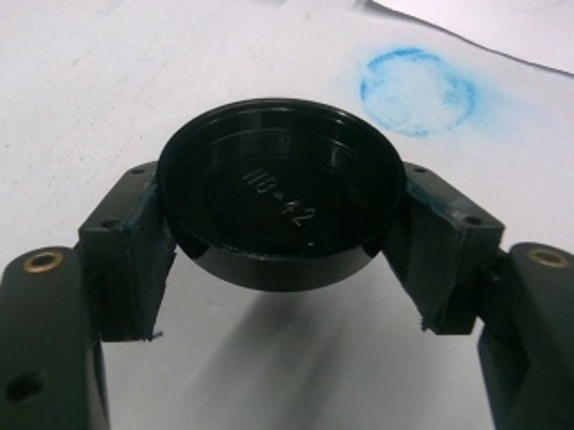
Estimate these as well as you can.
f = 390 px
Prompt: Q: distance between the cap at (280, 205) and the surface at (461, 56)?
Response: approximately 5.4 inches

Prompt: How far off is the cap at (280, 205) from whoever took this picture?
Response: approximately 3.4 inches

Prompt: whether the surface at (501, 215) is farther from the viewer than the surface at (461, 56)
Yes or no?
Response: no

